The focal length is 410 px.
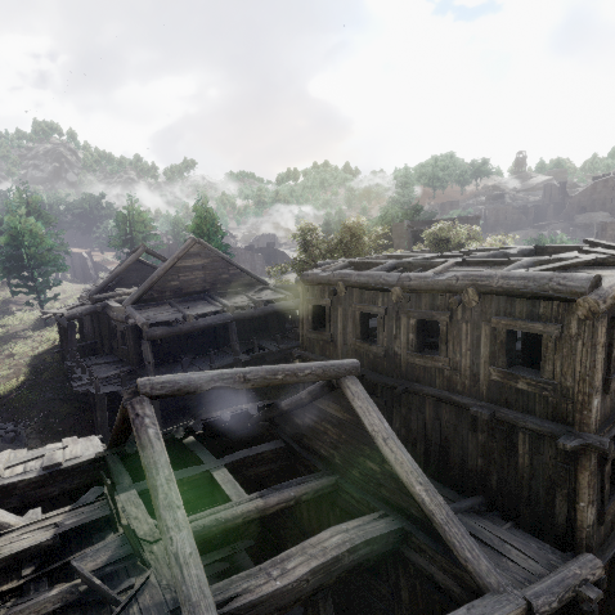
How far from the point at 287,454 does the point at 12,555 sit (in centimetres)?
687

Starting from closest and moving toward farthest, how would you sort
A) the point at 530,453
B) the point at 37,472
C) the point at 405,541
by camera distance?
the point at 405,541 < the point at 530,453 < the point at 37,472

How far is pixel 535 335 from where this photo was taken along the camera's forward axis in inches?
427

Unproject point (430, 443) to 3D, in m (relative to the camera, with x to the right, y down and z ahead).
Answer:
(3.24, 3.68, 11.10)

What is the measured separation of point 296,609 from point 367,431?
23.2ft

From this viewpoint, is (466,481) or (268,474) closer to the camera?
(466,481)

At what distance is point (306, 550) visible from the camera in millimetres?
7307

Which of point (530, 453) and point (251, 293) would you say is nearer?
point (530, 453)

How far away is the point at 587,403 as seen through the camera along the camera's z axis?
8147mm

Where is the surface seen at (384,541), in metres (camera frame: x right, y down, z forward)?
(1.47, 4.57, 7.82)

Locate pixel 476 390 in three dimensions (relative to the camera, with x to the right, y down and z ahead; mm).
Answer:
(3898, 1992, 9924)

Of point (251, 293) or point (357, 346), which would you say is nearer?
point (357, 346)

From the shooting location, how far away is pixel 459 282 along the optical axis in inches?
391

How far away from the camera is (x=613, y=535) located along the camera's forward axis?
9263 mm

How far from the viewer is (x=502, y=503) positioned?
9697 millimetres

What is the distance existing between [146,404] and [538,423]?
7.87 m

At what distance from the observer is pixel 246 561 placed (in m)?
13.1

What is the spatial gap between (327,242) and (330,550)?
2285 centimetres

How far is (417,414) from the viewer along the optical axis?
37.1ft

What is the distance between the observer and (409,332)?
1128 cm

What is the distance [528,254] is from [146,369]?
52.5 ft

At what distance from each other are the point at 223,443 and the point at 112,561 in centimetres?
649

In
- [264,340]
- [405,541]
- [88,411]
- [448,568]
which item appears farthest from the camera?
[264,340]
